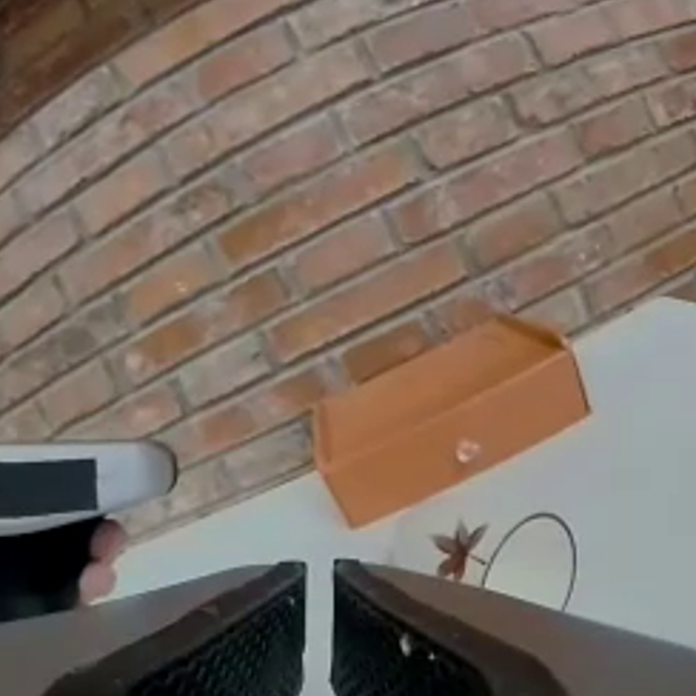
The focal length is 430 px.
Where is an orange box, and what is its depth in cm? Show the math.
Position in the image: (454, 426)
Edges: (319, 475), (571, 354)
Size in the image = sqrt((571 - 319)**2 + (475 - 354)**2) = 280 px
True size ~ 24.0 cm
Depth = focal length * true size / size in the image = 430 * 24.0 / 280 = 36.9 cm
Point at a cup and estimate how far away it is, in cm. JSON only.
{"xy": [497, 551], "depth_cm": 19.5}
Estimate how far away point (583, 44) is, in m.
0.388
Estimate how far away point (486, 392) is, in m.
0.344
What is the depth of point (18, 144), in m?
0.424
